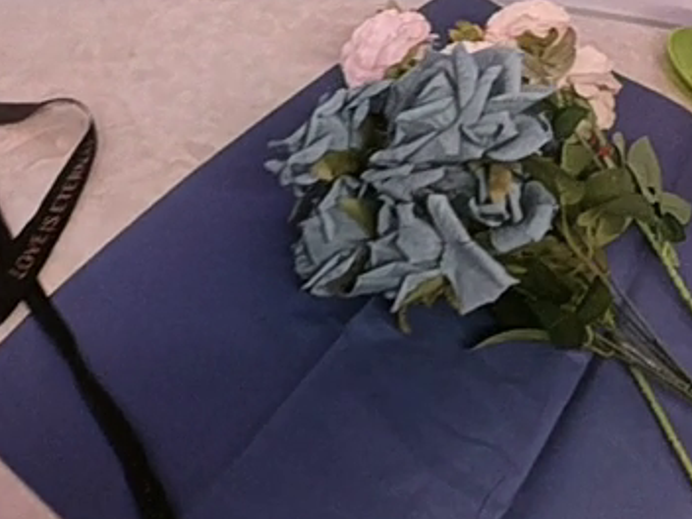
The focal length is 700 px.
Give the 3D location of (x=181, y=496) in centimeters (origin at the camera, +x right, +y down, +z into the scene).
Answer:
(-8.1, 11.2, 31.6)

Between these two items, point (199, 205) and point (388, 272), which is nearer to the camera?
point (388, 272)

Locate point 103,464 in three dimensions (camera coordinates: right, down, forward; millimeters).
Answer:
(-122, 99, 319)

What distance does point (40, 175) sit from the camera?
41.9cm

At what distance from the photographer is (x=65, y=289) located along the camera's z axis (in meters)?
0.375

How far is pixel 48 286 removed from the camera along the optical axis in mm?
374

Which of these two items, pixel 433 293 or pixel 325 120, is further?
pixel 433 293

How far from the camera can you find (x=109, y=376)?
0.348 m

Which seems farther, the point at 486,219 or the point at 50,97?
the point at 50,97

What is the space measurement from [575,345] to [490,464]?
83 mm

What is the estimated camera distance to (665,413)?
377 mm

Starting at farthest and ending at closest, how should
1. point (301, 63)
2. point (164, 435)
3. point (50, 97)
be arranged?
point (301, 63), point (50, 97), point (164, 435)

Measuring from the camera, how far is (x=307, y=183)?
379 millimetres

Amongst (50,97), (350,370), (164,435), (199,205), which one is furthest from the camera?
(50,97)

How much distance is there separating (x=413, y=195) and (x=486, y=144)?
4.7cm

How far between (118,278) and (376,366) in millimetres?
154

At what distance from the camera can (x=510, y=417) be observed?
364mm

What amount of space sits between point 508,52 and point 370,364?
0.179 meters

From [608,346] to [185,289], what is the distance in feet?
0.827

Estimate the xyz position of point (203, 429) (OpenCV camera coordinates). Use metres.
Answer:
(-0.073, 0.085, 0.339)

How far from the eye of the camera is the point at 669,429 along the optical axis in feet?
1.208

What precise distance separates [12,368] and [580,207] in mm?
321

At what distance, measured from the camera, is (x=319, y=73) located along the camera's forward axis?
0.513m
